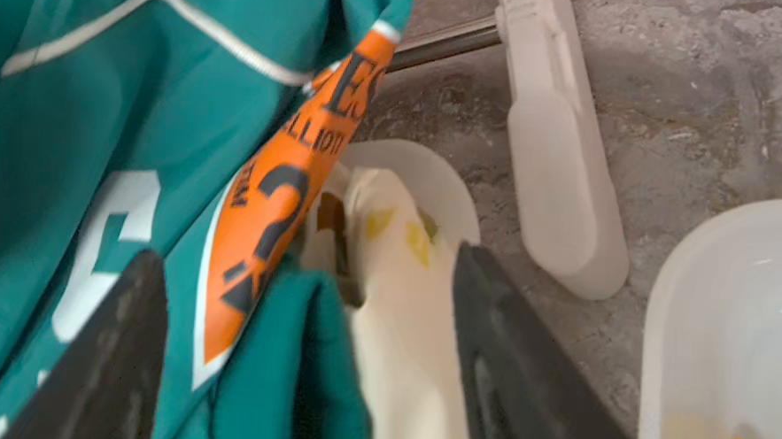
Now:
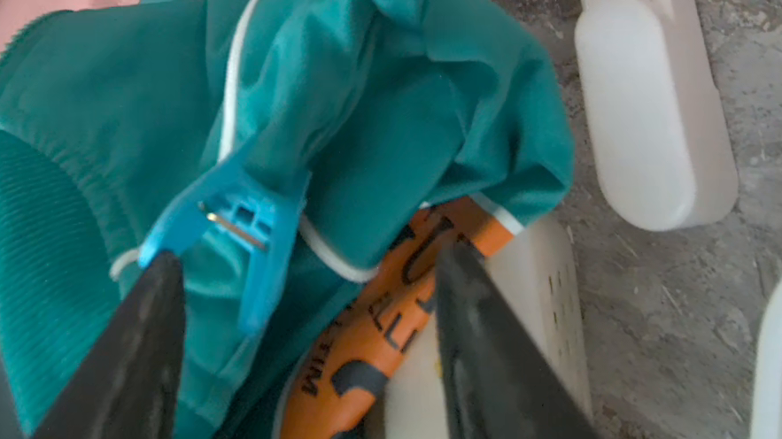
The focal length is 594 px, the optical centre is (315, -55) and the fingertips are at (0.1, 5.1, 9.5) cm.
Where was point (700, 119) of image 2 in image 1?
[601, 188]
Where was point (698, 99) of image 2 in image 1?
[599, 173]
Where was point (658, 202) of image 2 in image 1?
[568, 250]
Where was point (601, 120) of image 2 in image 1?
[525, 183]
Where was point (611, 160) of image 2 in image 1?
[532, 216]
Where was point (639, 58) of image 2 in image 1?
[557, 134]
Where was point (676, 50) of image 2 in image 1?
[584, 131]
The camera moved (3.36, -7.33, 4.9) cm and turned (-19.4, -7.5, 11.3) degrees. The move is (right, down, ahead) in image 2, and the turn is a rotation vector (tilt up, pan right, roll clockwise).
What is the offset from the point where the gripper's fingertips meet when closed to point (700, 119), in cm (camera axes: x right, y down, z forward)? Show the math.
Match in image 1: (601, 188)
Lens distortion: small
Corrected for the turn = (601, 188) rotated by (19.4, 7.5, -11.3) degrees = (706, -82)
Parallax in y = -82 − 119 = -201 px
Pixels from centre = -82 − (-55) = -27 px
Depth = (focal length × move down − pixels from centre × move ahead) ÷ parallax = (594 × (-7.33) − (-27) × 4.9) ÷ (-201) = (-4354.02 − (-132.3)) ÷ (-201) = -4221.72 ÷ (-201) = 21.0 cm
Right of the camera ≈ 13.7 cm
Down from the camera ≈ 5.8 cm
Offset = (right, down, depth) − fingertips = (13.7, 5.8, 21.0) − (0.1, 5.1, 9.5) = (13.6, 0.7, 11.5) cm
Would the fingertips close on that exact spot? no
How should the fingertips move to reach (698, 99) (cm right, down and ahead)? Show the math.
Match in image 1: (599, 173)
Lens distortion: small
Corrected for the turn = (599, 173) rotated by (19.4, 7.5, -11.3) degrees = (704, -96)
Parallax in y = -96 − 99 = -195 px
Pixels from centre = -96 − (-55) = -41 px
Depth = (focal length × move down − pixels from centre × move ahead) ÷ parallax = (594 × (-7.33) − (-41) × 4.9) ÷ (-195) = (-4354.02 − (-200.9)) ÷ (-195) = -4153.12 ÷ (-195) = 21.3 cm
Right of the camera ≈ 13.8 cm
Down from the camera ≈ 5.2 cm
Offset = (right, down, depth) − fingertips = (13.8, 5.2, 21.3) − (0.1, 5.1, 9.5) = (13.7, 0.1, 11.8) cm
Would the fingertips close on that exact spot? no
